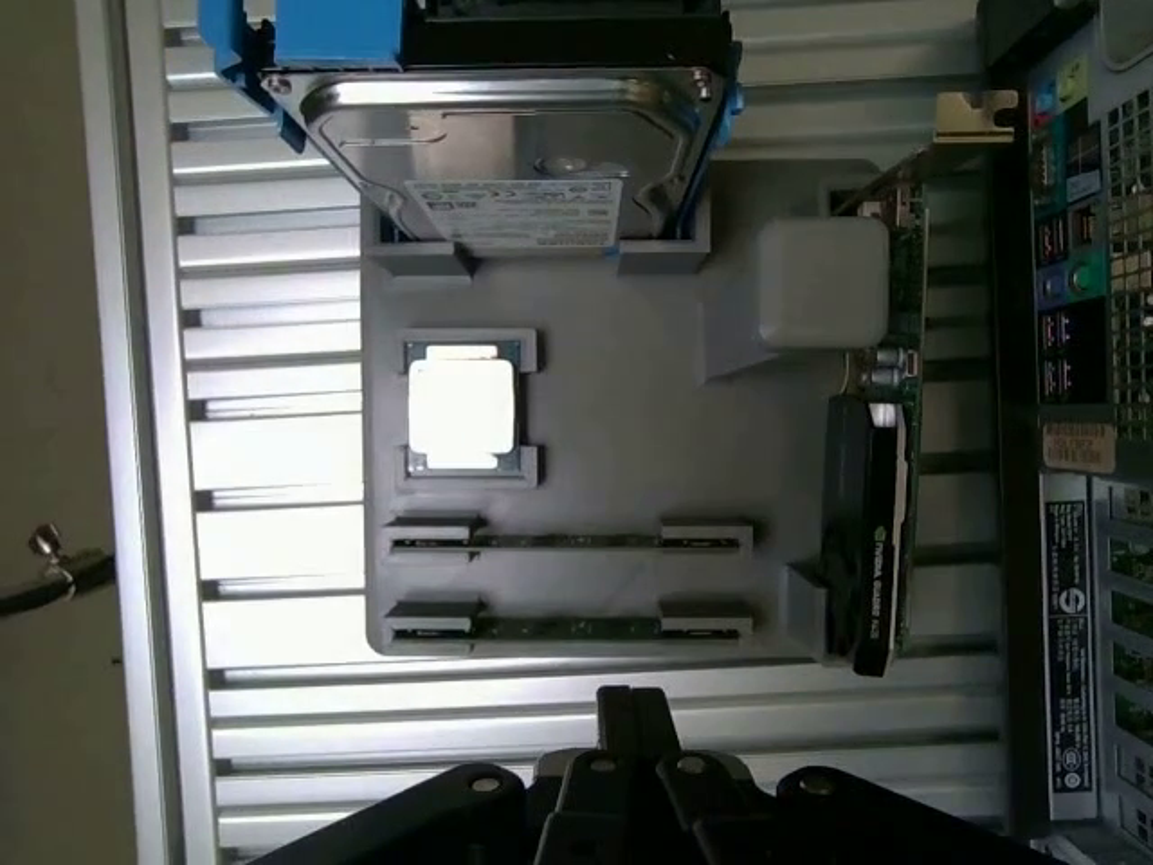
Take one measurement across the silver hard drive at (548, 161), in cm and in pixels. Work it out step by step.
Physical size ~ 9.7 cm
Opposite edges: (336, 164), (700, 159)
Apparent size = sqrt((700 - 336)**2 + (164 - 159)**2) = 364 px
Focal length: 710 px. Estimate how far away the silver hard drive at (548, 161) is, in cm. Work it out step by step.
Distance from the camera = focal length * physical size / apparent size = 710 * 9.7 / 364 = 18.9 cm
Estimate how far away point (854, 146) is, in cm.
30.1
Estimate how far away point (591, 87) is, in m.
0.150
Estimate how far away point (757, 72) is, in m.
0.301
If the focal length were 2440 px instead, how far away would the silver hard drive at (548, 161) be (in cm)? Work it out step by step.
Distance from the camera = focal length * physical size / apparent size = 2440 * 9.7 / 364 = 65.0 cm
